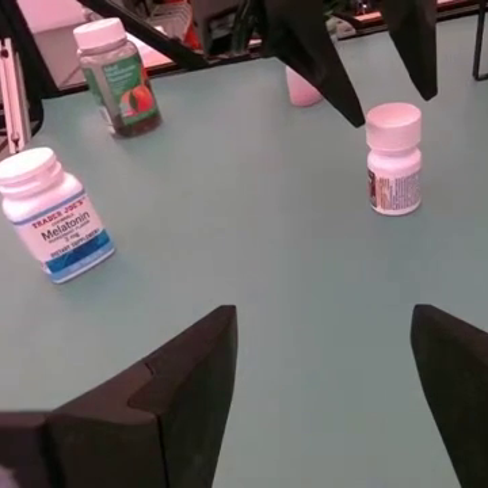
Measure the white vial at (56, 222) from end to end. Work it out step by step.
Actual span ≈ 8.7 cm
Edges: (18, 153), (83, 271)
Span in pixels = √((83 − 18)² + (271 − 153)²) = 135 px
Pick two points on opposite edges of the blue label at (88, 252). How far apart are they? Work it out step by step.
Actual span ≈ 4.6 cm
Edges: (50, 274), (110, 240)
Span in pixels = √((110 − 50)² + (274 − 240)²) = 69 px
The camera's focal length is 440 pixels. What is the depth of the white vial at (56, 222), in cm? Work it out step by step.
Distance from the camera = focal length × actual span ÷ span in pixels = 440 × 8.7 ÷ 135 = 28.4 cm
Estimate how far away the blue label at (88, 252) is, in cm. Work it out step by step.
Distance from the camera = focal length × actual span ÷ span in pixels = 440 × 4.6 ÷ 69 = 29.3 cm
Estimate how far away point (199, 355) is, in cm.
7.5
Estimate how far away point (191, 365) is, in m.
0.07
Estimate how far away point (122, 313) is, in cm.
27.2
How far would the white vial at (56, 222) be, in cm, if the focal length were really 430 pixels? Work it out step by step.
Distance from the camera = focal length × actual span ÷ span in pixels = 430 × 8.7 ÷ 135 = 27.7 cm
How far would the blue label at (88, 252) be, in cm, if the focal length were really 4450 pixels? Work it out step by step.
Distance from the camera = focal length × actual span ÷ span in pixels = 4450 × 4.6 ÷ 69 = 296.7 cm
